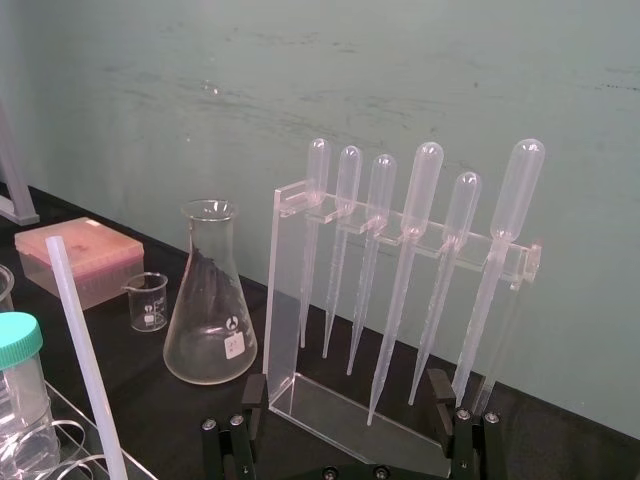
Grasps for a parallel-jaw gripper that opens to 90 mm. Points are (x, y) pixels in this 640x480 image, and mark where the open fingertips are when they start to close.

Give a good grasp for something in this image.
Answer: [[120, 304], [176, 304]]

